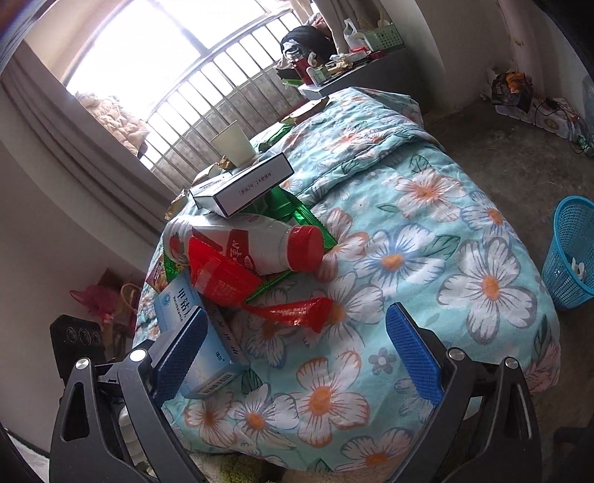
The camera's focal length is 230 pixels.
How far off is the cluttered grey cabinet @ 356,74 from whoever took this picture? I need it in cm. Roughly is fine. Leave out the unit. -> 80
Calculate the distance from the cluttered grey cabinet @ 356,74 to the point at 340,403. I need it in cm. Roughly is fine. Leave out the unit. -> 114
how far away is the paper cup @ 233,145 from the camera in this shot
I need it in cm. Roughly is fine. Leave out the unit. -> 42
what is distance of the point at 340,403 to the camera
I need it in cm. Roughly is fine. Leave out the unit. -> 12
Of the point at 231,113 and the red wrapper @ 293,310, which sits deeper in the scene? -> point at 231,113
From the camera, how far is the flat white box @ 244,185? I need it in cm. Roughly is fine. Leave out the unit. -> 20
